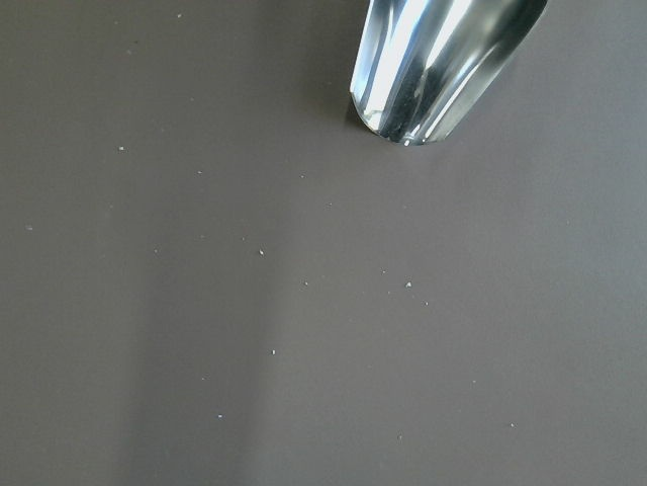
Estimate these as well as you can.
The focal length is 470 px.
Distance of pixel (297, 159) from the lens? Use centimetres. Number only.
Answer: 31.6
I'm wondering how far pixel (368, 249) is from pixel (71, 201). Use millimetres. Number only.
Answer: 207
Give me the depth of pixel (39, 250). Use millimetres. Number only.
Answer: 325
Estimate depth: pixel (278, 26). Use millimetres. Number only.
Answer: 310
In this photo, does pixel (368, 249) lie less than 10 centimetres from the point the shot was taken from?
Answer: nope
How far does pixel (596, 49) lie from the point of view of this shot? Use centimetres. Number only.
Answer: 30.6
